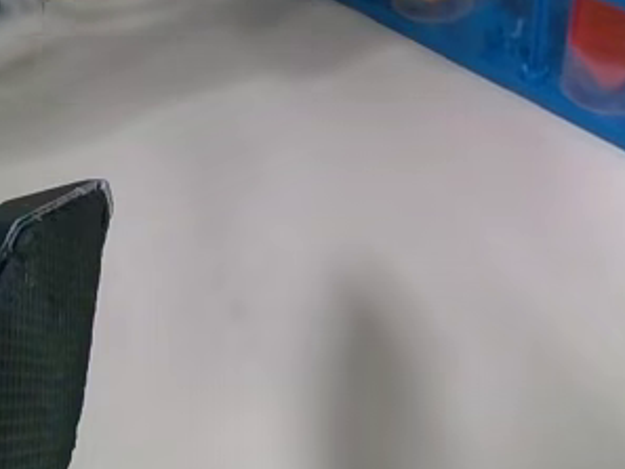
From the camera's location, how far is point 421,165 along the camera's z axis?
0.750 ft

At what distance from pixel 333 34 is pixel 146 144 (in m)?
0.07

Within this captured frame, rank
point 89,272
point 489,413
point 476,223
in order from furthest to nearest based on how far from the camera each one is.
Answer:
point 476,223 → point 489,413 → point 89,272

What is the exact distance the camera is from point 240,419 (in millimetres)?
179

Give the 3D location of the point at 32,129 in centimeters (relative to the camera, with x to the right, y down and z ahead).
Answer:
(-8.6, -3.3, 25.4)

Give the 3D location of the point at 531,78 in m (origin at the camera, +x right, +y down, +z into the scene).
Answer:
(0.063, -0.045, 0.239)

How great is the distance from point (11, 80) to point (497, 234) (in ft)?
0.55

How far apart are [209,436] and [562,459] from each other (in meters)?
0.07

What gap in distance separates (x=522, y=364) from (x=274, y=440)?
0.06 m

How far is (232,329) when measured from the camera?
195mm

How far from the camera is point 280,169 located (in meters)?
0.23

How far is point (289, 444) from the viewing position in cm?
17.4

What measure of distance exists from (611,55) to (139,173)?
0.435ft

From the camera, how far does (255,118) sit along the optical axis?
24.8 cm

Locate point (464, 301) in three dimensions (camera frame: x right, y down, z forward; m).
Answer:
(0.035, 0.016, 0.195)

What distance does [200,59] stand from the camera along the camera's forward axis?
27.2 cm

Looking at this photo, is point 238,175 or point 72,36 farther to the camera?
point 72,36

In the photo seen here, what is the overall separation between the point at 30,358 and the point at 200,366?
4.47 inches

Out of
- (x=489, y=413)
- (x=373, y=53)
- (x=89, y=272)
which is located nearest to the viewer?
(x=89, y=272)

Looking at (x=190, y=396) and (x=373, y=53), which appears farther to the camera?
(x=373, y=53)

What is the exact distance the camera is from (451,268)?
202mm

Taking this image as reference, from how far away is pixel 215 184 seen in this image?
0.752 ft

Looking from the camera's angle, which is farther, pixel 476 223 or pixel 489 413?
pixel 476 223
